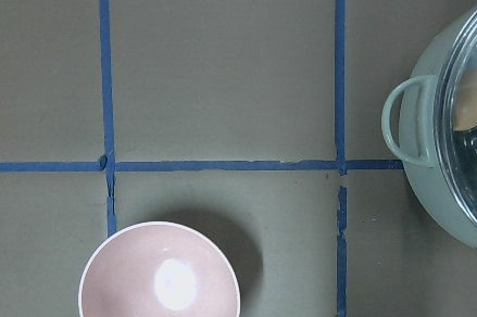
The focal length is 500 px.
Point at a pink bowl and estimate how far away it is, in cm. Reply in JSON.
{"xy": [159, 298], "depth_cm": 52.2}
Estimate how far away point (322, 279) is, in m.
0.527
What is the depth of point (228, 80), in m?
0.514
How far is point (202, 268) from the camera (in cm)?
51.7
